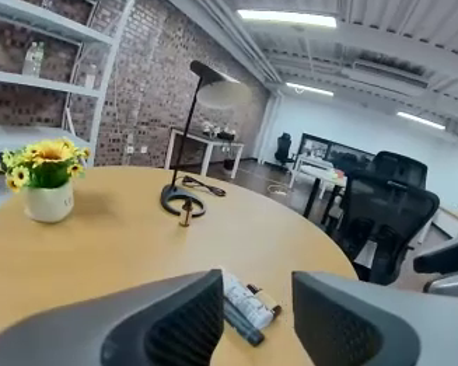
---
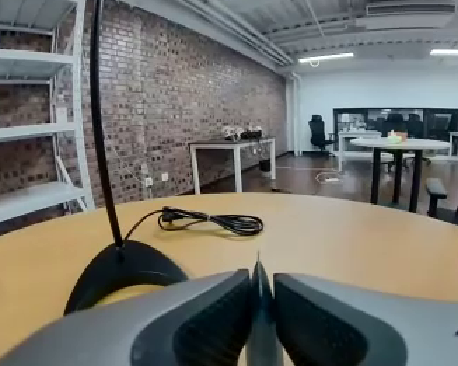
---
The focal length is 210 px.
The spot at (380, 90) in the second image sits 13 feet from the camera.
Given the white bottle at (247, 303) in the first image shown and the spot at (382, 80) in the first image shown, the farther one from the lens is the spot at (382, 80) in the first image shown.
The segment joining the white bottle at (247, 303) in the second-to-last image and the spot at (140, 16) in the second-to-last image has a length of 10 feet.
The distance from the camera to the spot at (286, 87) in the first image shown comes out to 17 feet.
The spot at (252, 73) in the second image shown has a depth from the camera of 13 feet.
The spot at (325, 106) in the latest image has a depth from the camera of 16 feet.
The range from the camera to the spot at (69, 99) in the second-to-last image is 6 feet.
